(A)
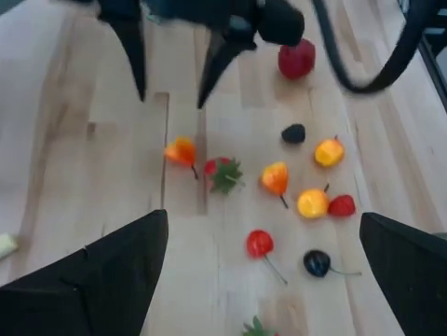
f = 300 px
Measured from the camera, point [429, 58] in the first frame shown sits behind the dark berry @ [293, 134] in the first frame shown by 9.1 cm.
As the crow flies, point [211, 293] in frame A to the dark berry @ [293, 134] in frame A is 18.6 cm.
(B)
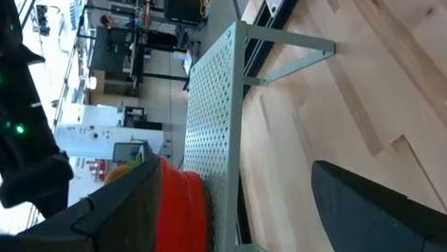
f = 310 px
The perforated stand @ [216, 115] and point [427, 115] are 20.7 cm apart.
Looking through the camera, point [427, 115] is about 26.2 cm away.
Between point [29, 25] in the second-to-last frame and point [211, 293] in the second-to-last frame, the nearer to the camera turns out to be point [211, 293] in the second-to-last frame.
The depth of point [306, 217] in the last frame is 41.1 cm.
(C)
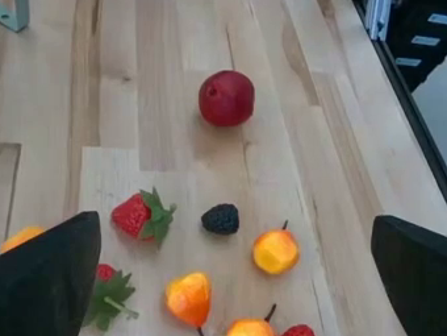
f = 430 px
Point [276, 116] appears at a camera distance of 39.4 cm.
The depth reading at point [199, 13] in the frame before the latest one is 443.2 cm.
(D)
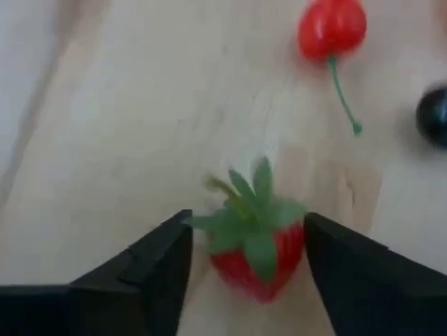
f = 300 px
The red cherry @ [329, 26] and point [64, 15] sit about 10.9 cm from each other.
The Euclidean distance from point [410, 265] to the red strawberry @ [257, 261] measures 3.6 cm.
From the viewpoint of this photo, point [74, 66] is 12.4 cm away.
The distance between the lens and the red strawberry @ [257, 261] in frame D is 8.3 cm.
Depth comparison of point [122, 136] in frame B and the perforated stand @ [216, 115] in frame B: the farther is point [122, 136] in frame B.
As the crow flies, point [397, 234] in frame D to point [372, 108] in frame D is 5.1 cm.
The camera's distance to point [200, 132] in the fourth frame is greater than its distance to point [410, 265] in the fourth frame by 5.4 cm.
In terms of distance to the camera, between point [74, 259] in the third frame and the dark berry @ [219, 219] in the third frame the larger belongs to the dark berry @ [219, 219] in the third frame.
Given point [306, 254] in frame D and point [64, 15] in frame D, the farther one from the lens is point [64, 15] in frame D.
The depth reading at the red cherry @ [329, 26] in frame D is 10.9 cm.
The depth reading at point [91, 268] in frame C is 9.9 cm.
